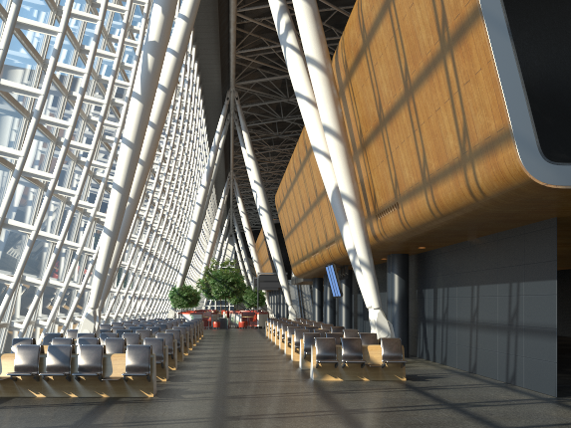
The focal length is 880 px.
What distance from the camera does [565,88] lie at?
17.8 metres

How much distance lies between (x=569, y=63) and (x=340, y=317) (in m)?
21.6

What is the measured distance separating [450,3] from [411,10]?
6.76 feet

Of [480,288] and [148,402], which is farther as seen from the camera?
[480,288]

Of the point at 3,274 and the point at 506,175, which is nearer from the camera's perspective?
the point at 506,175

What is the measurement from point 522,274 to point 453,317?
5155mm

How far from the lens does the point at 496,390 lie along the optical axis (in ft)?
52.6

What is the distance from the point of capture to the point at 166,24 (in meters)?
21.5

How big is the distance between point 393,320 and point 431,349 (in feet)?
7.15

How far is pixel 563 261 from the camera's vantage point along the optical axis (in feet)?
102

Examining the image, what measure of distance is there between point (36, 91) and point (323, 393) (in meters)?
7.24

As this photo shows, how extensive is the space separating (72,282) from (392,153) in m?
12.7

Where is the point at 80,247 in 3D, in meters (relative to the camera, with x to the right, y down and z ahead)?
(-5.41, 0.87, 22.87)

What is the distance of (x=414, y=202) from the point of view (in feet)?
57.6

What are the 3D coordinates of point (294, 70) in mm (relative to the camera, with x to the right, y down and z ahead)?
(225, -4032, 25479)

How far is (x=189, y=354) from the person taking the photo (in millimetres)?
26555

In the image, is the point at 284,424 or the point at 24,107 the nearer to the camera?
the point at 284,424

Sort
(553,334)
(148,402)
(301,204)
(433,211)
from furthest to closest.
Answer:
(301,204) > (433,211) > (553,334) > (148,402)

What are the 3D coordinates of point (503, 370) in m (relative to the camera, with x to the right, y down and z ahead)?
(4.36, 3.15, 17.75)

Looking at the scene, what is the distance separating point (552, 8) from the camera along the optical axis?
17.9m

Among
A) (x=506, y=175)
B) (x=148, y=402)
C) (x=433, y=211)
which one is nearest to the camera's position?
(x=506, y=175)

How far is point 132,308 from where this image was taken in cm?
4143

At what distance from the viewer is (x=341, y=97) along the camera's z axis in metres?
22.6
